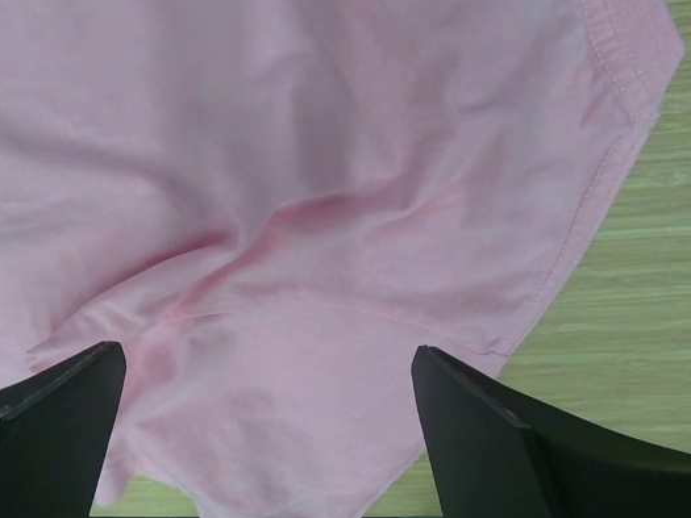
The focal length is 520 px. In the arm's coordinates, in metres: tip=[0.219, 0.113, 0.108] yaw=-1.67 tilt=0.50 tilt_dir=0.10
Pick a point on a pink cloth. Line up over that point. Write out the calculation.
Pink cloth: at (275, 183)
Going straight down, the gripper lands at: (289, 253)
Error right in the picture: about -0.006 m
Error up in the picture: about 0.032 m
Picture right, in the arm's axes = (cos(yaw), sin(yaw)) = (cos(-1.67), sin(-1.67)) = (-0.099, -0.995)
Picture up, in the arm's axes = (-sin(yaw), cos(yaw)) = (0.995, -0.099)
Move = error right * picture right + error up * picture up = -0.006 * (-0.099, -0.995) + 0.032 * (0.995, -0.099) = (0.032, 0.003) m
Goal = tip + move = (0.219, 0.113) + (0.032, 0.003) = (0.251, 0.116) m
Length of the move = sqrt(0.032^2 + 0.003^2) = 0.032 m
Lined up before moving (within 0.02 m)? 0.032 >= 0.02, so no
